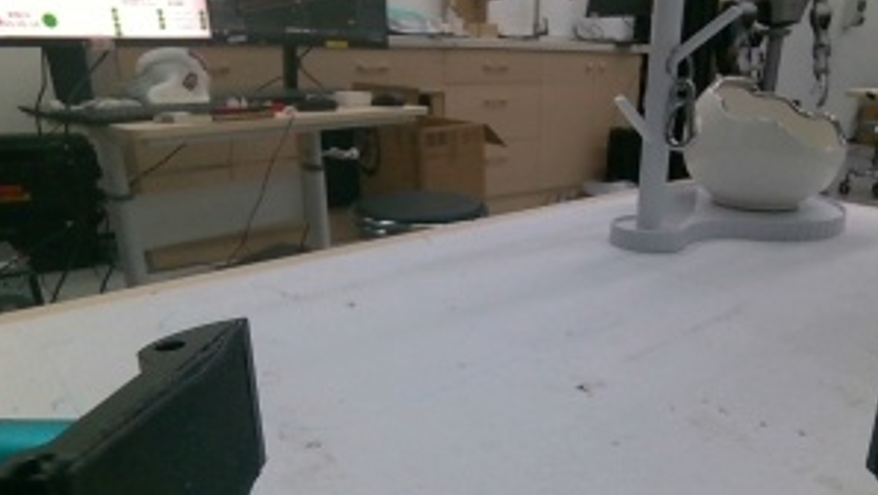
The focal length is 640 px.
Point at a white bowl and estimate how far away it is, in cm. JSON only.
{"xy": [767, 151], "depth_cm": 50.6}
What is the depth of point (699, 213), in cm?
53.1
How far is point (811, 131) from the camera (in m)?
0.575
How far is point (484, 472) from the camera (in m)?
0.215
